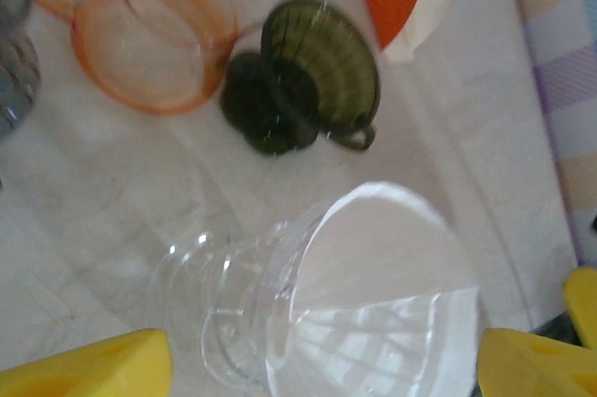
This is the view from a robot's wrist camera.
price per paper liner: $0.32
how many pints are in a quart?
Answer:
two pints
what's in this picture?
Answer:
a pale tabletop with some glassware on it, including a clear glass piece with a white cone-shaped liner inside, seen between yellow gripper fingers.
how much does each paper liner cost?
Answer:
each paper liner costs $0.32.
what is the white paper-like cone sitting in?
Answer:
it's sitting in a clear glass container.
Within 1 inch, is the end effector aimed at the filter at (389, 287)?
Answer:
No
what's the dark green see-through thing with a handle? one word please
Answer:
cup
